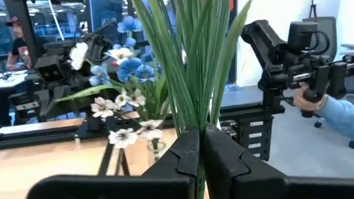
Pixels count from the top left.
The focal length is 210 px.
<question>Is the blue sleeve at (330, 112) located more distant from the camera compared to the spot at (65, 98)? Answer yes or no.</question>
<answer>yes</answer>
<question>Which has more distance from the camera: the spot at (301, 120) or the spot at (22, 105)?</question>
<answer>spot at (301, 120)</answer>
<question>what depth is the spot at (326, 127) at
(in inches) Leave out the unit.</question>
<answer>85.5</answer>
